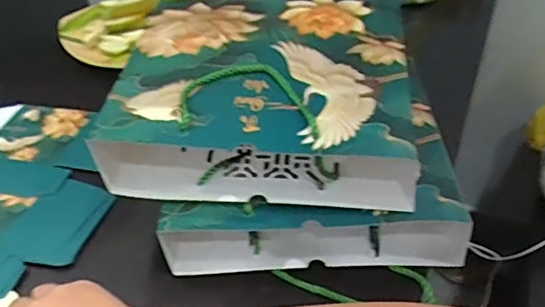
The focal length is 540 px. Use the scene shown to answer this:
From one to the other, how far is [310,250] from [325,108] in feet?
0.427

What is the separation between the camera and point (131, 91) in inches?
18.17

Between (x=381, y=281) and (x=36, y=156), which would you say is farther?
(x=36, y=156)

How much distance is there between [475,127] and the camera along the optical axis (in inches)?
49.54

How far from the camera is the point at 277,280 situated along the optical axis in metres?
0.474

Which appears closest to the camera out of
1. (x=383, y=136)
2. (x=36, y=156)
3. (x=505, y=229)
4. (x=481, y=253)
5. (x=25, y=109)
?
(x=383, y=136)

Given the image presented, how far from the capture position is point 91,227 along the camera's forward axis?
0.508m

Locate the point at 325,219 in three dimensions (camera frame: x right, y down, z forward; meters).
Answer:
(0.043, 0.054, 0.451)

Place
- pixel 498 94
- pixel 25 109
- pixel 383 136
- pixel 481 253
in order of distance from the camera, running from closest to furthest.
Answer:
pixel 383 136, pixel 25 109, pixel 481 253, pixel 498 94

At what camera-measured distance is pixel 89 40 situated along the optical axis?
765 millimetres

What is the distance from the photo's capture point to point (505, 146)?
1162mm

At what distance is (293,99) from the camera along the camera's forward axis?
1.473 feet

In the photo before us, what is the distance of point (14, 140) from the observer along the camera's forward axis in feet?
2.064

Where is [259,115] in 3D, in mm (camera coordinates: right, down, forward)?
(-11, -31, 440)

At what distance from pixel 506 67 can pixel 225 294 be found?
0.712 meters

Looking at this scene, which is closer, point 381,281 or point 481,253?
point 381,281

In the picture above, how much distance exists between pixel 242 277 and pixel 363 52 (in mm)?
229

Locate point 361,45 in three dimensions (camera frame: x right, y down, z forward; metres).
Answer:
(0.080, -0.097, 0.502)

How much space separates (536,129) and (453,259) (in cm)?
73.4

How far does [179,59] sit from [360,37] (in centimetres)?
16.8

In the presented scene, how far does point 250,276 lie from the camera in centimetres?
47.8

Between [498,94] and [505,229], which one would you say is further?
[505,229]

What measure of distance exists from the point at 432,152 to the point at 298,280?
16.5 cm
